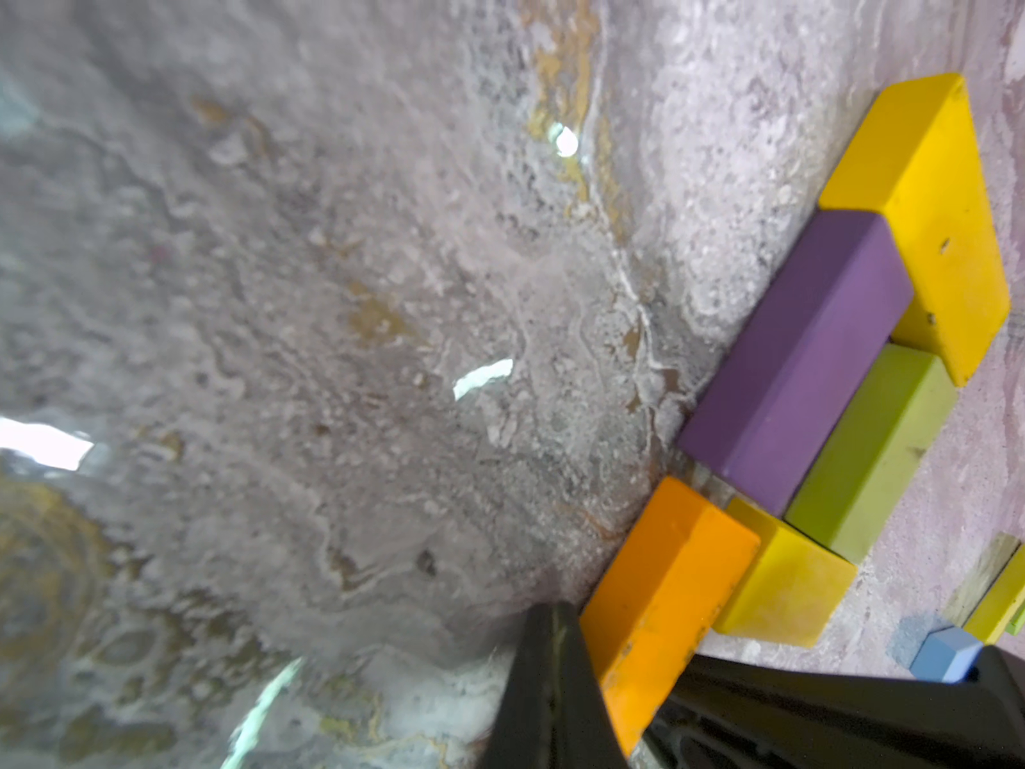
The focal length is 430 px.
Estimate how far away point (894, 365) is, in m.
0.128
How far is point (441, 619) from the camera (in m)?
0.083
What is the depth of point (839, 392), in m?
0.100
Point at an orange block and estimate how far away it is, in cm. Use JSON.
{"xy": [667, 586], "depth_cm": 9.1}
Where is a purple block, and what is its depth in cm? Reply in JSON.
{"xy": [801, 360], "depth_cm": 8.9}
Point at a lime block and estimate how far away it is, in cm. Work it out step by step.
Pixel: (872, 452)
Endpoints: (820, 544), (931, 353)
Span in the image = sqrt((931 - 820)^2 + (544 - 353)^2) = 221 px
Physical span: about 6.0 cm
Depth = focal length * physical span / span in the image = 430 * 6.0 / 221 = 11.7 cm
